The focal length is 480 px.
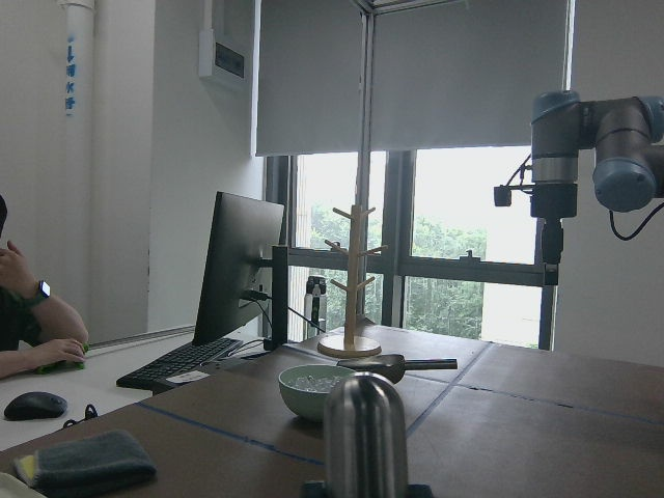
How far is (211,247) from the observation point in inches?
38.16

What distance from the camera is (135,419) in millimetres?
702

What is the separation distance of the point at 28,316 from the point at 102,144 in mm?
1167

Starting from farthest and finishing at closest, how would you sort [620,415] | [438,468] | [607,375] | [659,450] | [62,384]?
[62,384] → [607,375] → [620,415] → [659,450] → [438,468]

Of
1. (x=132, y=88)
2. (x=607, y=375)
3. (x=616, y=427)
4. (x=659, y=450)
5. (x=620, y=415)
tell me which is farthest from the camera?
(x=132, y=88)

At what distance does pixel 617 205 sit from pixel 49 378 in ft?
4.062

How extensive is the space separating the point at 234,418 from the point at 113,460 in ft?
0.663

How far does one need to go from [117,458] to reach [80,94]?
2053 mm

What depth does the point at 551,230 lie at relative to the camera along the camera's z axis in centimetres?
82.4

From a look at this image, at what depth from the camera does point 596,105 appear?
2.636 feet

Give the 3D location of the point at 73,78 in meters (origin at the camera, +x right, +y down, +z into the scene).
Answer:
(-1.154, -0.773, 2.142)

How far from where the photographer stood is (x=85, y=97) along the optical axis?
2176 millimetres

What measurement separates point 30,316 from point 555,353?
1364 millimetres

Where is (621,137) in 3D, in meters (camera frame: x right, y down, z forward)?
(0.441, -0.174, 0.733)

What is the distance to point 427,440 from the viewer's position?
0.674 metres

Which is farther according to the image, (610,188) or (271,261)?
(271,261)

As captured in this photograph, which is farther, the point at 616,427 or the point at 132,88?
the point at 132,88

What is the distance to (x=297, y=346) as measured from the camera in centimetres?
115.9

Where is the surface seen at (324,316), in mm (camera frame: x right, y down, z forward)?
(-25, 195, 1443)

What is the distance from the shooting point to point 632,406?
2.732ft

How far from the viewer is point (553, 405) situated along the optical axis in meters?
0.831

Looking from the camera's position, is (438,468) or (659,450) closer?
(438,468)

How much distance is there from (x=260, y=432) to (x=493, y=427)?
34.4cm
